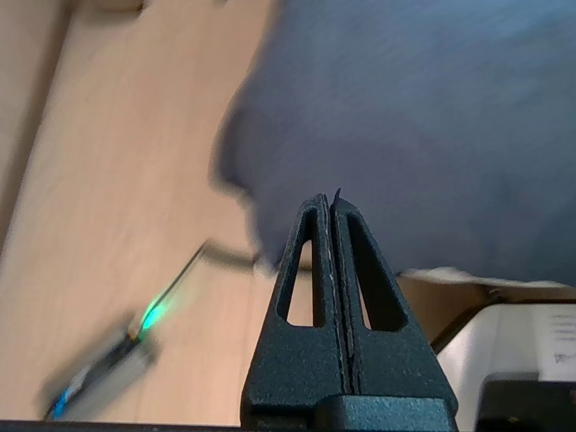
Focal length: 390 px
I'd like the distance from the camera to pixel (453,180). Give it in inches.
Roughly 11.7 inches.

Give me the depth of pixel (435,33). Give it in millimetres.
Roughly 278 millimetres.

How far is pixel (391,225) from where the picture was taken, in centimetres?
Roughly 32.3 centimetres.

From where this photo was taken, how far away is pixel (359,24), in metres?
Roughly 0.293 metres.

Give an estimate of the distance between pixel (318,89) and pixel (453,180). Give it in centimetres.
Roughly 12.5 centimetres.

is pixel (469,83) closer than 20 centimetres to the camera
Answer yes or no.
No.

